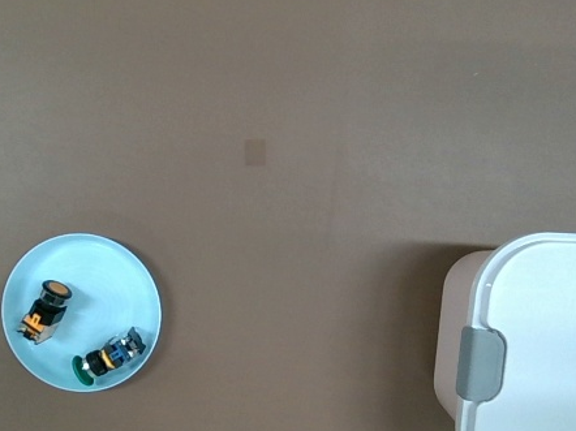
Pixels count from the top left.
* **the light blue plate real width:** 187 mm.
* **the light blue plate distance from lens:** 595 mm.
